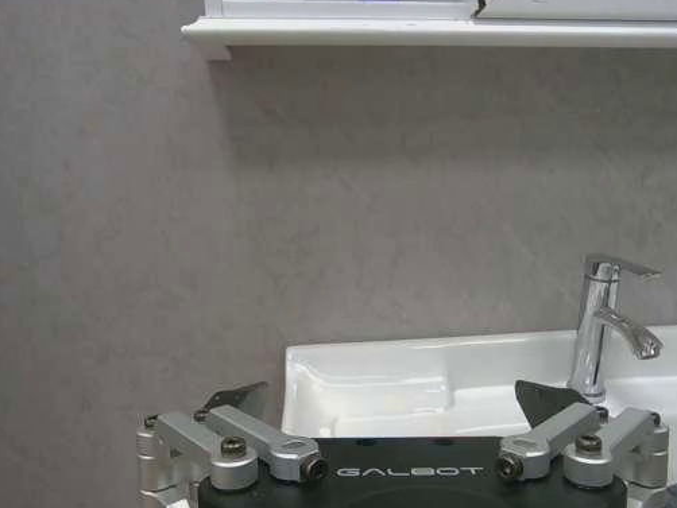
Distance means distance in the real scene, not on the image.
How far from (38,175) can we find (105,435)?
0.351 m

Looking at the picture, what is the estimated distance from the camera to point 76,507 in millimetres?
745

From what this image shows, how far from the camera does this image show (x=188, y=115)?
65.4cm

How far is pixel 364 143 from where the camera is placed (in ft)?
2.194

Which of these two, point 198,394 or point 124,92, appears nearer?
point 124,92

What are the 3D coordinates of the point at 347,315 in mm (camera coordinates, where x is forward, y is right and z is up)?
(711, 13, -83)

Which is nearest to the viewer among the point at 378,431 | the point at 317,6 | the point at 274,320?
the point at 317,6

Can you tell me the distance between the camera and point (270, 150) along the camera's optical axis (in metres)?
0.665

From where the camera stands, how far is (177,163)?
664mm

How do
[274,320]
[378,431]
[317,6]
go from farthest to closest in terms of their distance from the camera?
[274,320]
[378,431]
[317,6]

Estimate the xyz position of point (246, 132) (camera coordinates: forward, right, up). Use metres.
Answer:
(0.660, -0.112, 0.148)

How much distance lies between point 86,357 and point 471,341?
50.8 cm

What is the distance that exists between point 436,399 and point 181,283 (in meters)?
0.359

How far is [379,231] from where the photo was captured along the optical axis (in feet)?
2.266

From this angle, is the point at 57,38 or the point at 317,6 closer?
the point at 317,6

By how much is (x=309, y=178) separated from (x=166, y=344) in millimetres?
287

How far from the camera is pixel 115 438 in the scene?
2.389ft

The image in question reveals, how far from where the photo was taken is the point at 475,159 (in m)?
0.680

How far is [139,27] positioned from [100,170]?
174mm

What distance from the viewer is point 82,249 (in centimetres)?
67.8

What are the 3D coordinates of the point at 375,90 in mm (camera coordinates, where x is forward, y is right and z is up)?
(657, 46, 200)

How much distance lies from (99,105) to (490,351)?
58.0 cm

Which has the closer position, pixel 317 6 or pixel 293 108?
pixel 317 6
